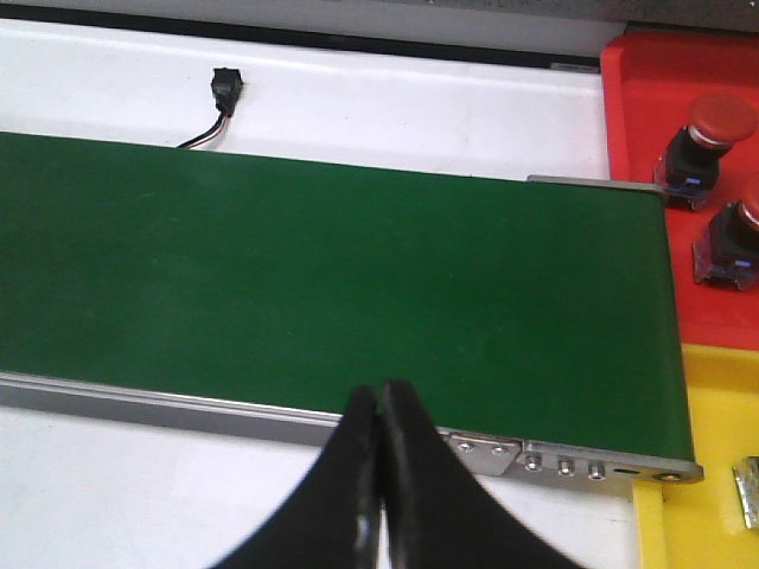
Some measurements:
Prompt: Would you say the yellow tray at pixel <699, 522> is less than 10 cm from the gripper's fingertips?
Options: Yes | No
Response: No

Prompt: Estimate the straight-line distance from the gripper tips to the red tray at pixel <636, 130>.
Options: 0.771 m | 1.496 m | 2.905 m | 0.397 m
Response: 0.397 m

